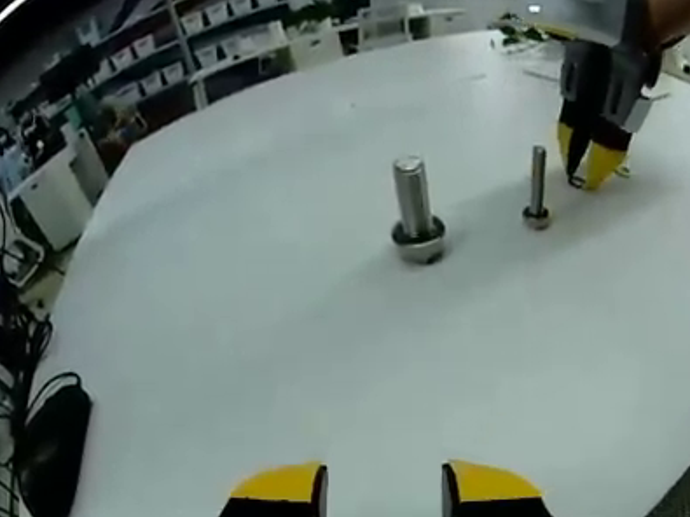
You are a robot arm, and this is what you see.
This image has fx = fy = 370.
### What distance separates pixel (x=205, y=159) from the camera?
0.559 metres

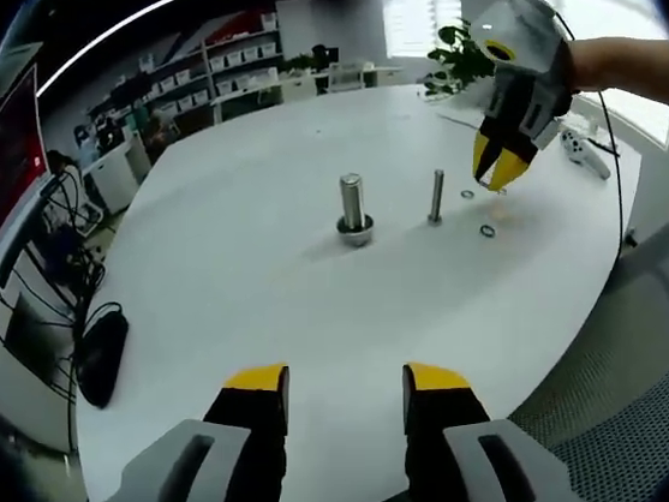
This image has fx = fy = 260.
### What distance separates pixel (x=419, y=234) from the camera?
0.252 metres

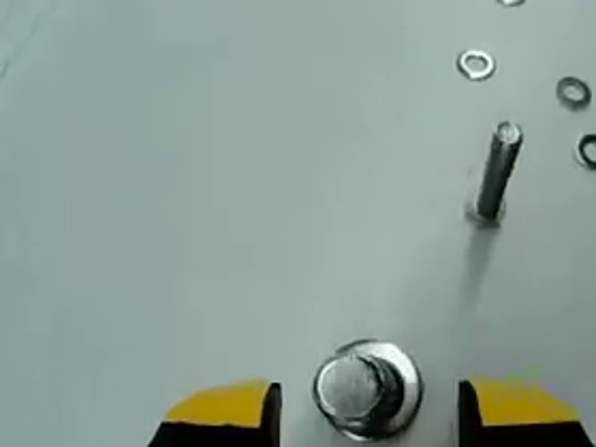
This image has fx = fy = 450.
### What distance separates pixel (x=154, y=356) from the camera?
0.195 metres

